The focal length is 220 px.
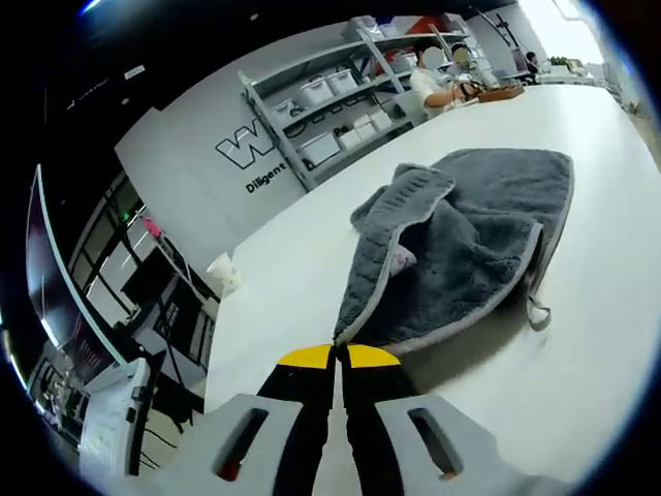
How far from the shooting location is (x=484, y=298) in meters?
0.138

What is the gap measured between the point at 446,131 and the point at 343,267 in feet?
2.379

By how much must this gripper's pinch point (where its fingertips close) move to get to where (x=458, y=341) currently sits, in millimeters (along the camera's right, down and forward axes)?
(107, 29, 26)

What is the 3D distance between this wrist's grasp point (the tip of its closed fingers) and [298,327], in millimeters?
174

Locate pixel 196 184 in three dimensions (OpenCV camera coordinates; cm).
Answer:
(-159.8, -73.5, 210.3)

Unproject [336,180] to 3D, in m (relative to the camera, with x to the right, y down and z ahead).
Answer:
(0.008, -0.285, 0.897)

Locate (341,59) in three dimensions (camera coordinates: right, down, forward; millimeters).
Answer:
(92, -2471, 2079)

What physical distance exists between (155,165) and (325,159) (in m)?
2.061

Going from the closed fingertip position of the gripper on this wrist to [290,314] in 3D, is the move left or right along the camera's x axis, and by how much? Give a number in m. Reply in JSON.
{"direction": "left", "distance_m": 0.063}

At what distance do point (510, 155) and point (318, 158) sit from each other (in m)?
2.145

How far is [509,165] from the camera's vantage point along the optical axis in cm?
28.1

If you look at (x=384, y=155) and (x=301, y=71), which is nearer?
(x=384, y=155)

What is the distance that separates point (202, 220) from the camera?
7.293 feet

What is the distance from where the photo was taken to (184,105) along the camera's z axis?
1.760 metres

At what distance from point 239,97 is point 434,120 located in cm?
228.3

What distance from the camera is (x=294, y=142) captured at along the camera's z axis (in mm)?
2414

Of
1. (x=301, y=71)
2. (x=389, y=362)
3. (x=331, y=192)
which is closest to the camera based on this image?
(x=389, y=362)

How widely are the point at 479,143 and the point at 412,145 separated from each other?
0.343 m

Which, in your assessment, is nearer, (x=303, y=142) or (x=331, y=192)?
(x=331, y=192)

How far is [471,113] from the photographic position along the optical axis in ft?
2.535

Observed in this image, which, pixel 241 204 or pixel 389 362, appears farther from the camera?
pixel 241 204

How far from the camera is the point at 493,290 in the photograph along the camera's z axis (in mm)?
137

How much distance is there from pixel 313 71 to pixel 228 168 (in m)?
1.654

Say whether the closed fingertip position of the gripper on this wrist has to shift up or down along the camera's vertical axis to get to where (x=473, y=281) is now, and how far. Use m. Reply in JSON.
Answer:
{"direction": "up", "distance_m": 0.023}

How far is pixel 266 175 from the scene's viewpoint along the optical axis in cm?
243.7

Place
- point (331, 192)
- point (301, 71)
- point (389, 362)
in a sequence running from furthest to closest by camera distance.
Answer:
1. point (301, 71)
2. point (331, 192)
3. point (389, 362)

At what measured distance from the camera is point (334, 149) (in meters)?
2.266
